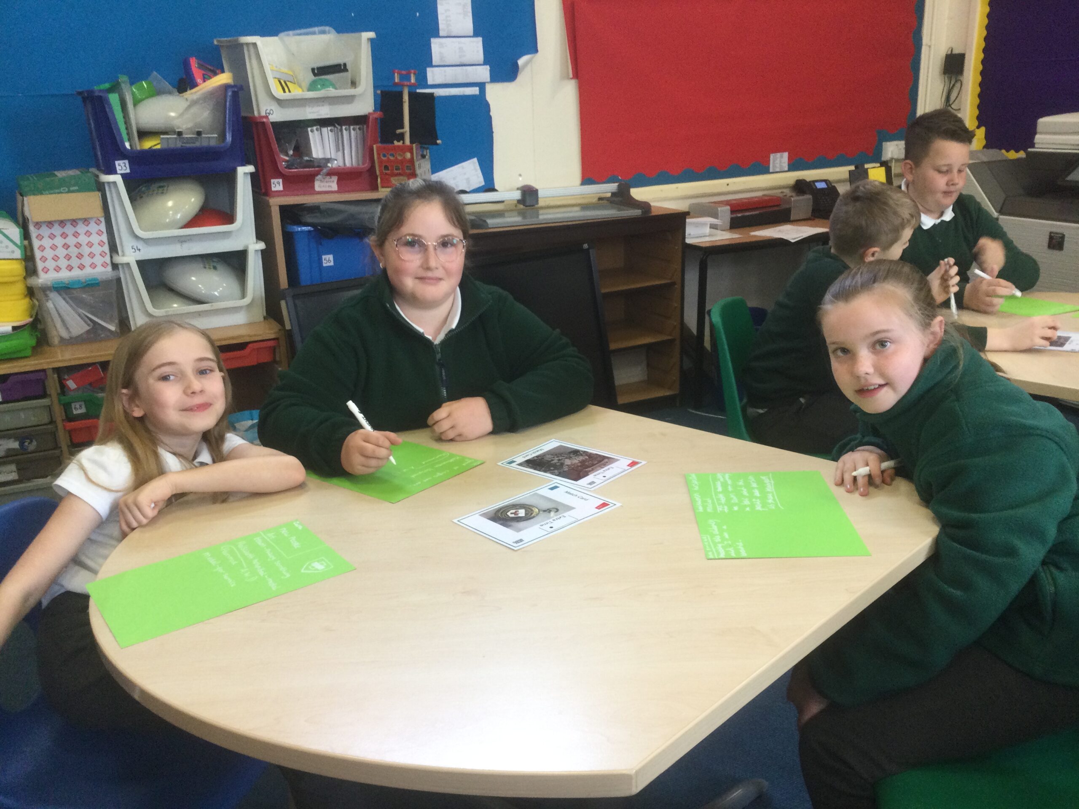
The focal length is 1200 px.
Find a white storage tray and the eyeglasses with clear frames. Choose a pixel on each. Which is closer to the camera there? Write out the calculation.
White storage tray: pixel (296, 104), depth ≈ 286.8 cm
Eyeglasses with clear frames: pixel (421, 248), depth ≈ 207.1 cm
Depths: 207.1 < 286.8
Closer to the camera: eyeglasses with clear frames
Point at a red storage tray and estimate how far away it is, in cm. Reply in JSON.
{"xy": [307, 176], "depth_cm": 291.8}
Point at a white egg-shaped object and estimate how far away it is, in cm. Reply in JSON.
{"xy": [203, 278], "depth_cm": 291.2}
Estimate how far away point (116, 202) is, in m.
2.75
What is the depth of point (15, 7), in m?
2.81
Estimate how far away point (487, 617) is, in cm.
155.5
